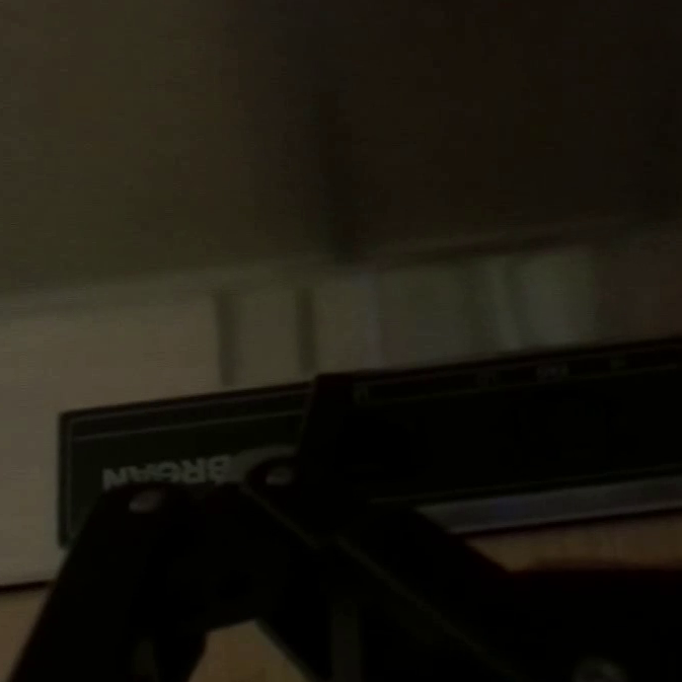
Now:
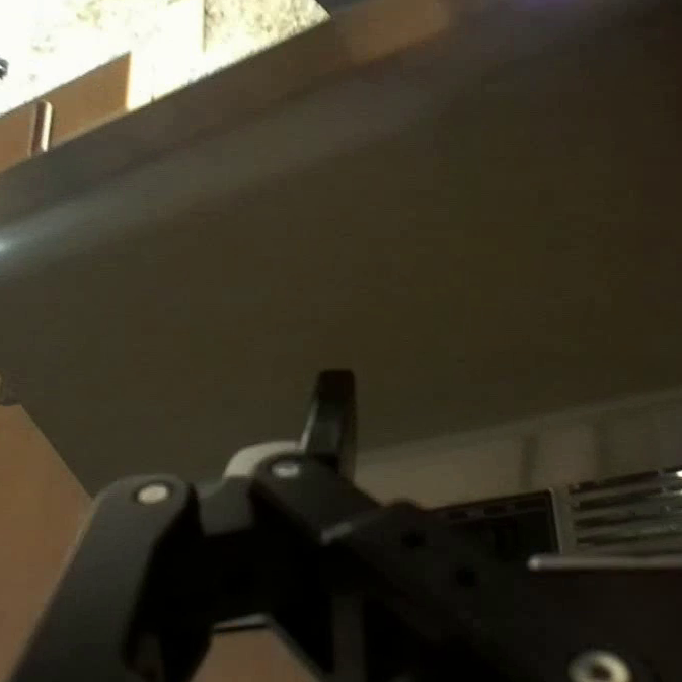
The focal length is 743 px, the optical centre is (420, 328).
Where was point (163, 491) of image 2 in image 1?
on the gripper
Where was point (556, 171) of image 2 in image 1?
out of view
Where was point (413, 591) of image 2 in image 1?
on the gripper
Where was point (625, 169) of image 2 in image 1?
out of view
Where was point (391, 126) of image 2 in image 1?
out of view
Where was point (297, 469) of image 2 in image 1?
on the gripper
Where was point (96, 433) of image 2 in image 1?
out of view
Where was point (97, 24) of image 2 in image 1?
out of view
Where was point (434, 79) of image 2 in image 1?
out of view
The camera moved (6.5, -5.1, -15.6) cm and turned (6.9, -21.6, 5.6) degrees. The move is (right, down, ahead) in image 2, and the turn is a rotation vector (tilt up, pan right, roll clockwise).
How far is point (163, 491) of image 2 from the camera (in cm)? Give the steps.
Match in image 1: it moves with the camera, so can't triangulate
Estimated depth ≈ 10.7 cm
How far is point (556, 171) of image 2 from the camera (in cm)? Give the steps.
Match in image 1: out of view, so can't triangulate
Estimated depth ≈ 21.6 cm
